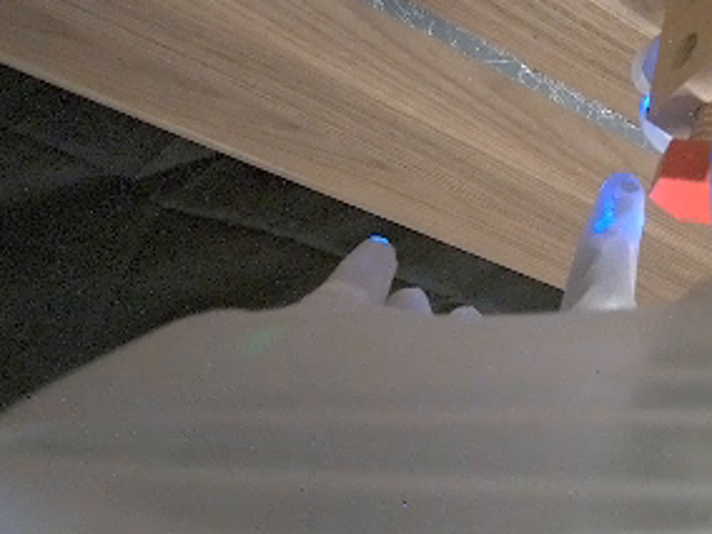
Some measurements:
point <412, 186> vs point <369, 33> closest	point <369, 33>
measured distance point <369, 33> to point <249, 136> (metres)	0.188
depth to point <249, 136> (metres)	0.543
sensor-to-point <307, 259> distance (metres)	0.579
